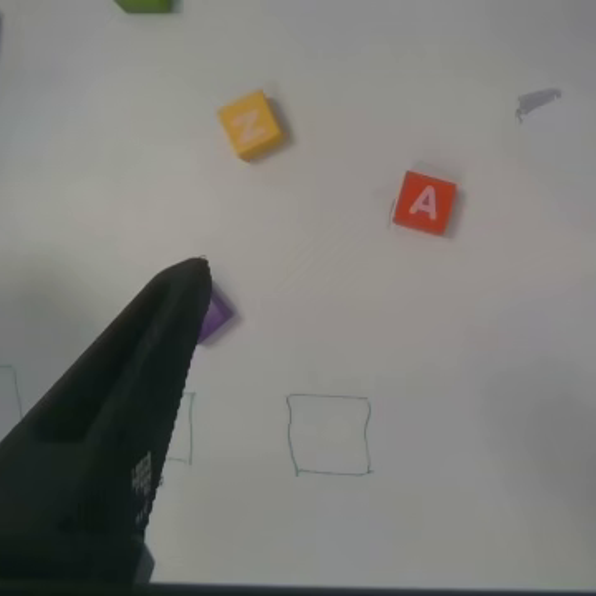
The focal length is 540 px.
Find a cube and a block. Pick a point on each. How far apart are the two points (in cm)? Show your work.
Cube: at (429, 192), depth ≈ 30.6 cm
Block: at (249, 121), depth ≈ 31.2 cm
Offset in the image plane ≈ 11.3 cm
Depth offset = 31.2 - 30.6 = 0.6 cm
Distance = √(offset in the image plane² + depth offset²) = √(11.3² + 0.6²) = 11.3 cm
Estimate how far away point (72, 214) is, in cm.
33.7
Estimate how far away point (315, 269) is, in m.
0.327
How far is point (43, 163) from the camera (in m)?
0.338
